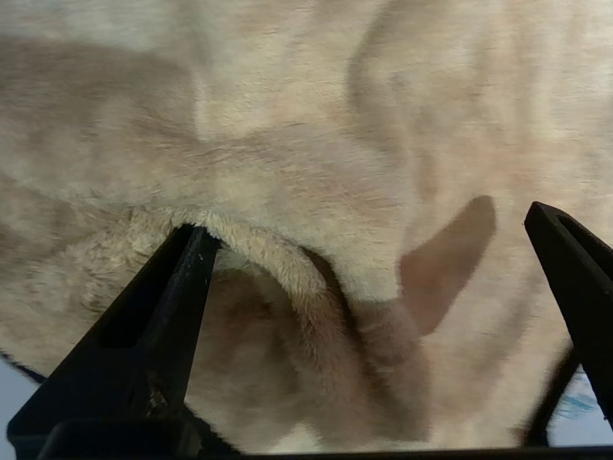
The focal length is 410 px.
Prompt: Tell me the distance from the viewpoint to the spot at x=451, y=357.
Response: It's 14.7 cm away.

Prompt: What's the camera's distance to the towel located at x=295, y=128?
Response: Estimated at 11.7 cm.

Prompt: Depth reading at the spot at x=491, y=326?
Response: 14.4 cm or so.

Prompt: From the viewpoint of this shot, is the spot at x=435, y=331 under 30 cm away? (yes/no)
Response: Yes.

